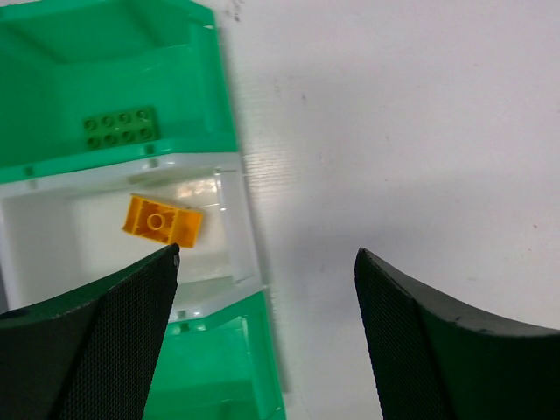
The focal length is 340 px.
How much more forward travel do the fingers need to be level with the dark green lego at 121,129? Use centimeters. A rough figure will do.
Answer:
17 cm
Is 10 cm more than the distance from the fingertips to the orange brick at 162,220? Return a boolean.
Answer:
false
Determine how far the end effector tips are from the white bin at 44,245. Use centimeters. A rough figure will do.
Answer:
23 cm
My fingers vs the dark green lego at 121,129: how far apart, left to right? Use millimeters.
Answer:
left by 138 mm
